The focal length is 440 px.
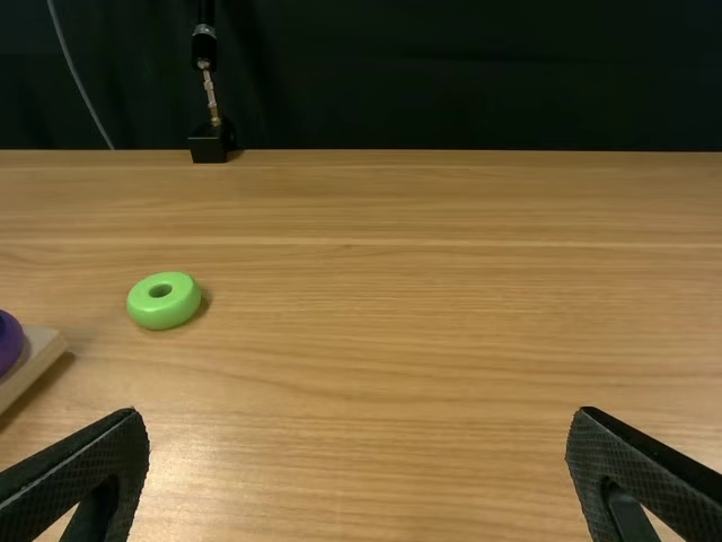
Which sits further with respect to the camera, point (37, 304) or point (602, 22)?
point (602, 22)

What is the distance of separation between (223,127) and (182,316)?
0.36 meters

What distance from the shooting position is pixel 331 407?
0.27 meters

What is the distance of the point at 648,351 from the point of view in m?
0.30

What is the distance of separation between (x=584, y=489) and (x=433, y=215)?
1.262 feet

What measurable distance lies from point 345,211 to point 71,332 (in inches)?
10.62

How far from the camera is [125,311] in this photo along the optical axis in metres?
0.35

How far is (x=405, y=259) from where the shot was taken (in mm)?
395

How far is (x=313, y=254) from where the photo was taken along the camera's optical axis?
0.40 meters

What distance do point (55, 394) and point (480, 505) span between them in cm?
26.9

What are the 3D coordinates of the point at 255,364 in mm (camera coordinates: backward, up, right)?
(-300, -63, -67)

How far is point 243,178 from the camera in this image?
1.760 feet

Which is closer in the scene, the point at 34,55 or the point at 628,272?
the point at 628,272

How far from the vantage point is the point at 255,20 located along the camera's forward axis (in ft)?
2.04

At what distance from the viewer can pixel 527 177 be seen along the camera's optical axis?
1.706 feet

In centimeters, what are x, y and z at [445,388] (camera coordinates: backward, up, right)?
(-28.0, -7.4, 5.8)

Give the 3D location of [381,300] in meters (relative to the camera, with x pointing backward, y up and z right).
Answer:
(-0.350, -0.022, 0.022)

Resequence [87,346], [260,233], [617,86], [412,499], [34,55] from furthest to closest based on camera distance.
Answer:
[34,55] → [617,86] → [260,233] → [87,346] → [412,499]

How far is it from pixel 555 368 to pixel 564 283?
0.10m

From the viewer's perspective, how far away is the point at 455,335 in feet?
1.04

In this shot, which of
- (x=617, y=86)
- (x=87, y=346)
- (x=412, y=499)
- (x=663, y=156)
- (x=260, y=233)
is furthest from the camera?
(x=617, y=86)

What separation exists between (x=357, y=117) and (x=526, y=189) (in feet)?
0.99

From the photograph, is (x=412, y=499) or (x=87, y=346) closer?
(x=412, y=499)
